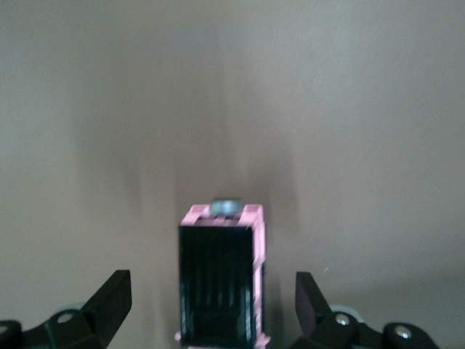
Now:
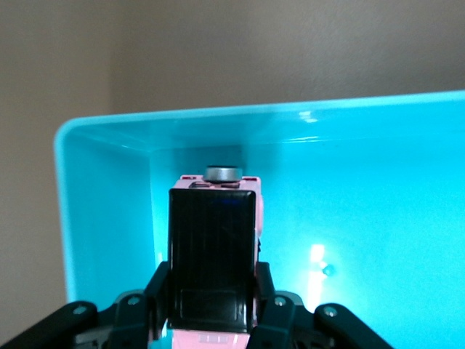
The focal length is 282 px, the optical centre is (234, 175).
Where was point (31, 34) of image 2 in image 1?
[65, 266]
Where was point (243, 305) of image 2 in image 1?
moved
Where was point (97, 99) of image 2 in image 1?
[153, 334]
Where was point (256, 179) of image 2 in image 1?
moved
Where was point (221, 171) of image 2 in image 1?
moved
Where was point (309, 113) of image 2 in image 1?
moved
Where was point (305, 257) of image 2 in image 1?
out of view
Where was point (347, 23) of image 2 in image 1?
[444, 211]
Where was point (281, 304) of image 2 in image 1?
on the gripper
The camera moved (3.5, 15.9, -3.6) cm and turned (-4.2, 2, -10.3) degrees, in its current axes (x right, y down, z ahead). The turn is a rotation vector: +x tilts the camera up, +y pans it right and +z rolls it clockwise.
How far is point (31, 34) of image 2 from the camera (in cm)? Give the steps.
Same point in image 1: (65, 266)
Lens distortion: small
Corrected for the turn = (65, 266) rotated by (4.2, -2, 10.3) degrees = (42, 213)
Disparity in y = 213 - 34 = 179 px
Pixels from centre = 213 - 175 = 38 px
Depth = (focal length * move down - pixels from centre * move ahead) / disparity = (282 * 15.9 - 38 * (-3.6)) / 179 = (4483.8 - (-136.8)) / 179 = 4620.6 / 179 = 25.8 cm
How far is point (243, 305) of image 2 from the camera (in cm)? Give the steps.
Same point in image 1: it moved, so can't triangulate
Estimated depth ~ 13.6 cm
